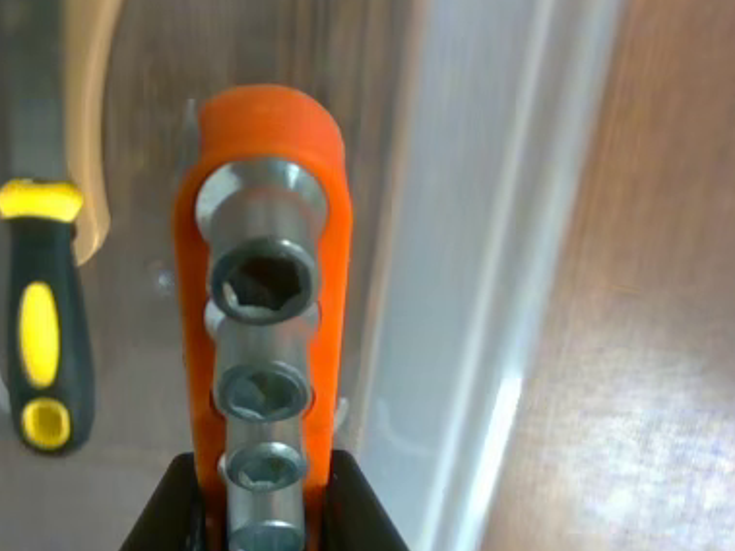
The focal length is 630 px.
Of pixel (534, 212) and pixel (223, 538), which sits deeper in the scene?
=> pixel (534, 212)
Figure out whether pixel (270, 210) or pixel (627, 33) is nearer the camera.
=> pixel (270, 210)
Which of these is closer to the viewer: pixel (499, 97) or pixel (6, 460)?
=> pixel (499, 97)
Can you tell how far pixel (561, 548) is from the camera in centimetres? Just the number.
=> 30.1
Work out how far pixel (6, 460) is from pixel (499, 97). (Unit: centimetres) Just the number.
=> 24.8
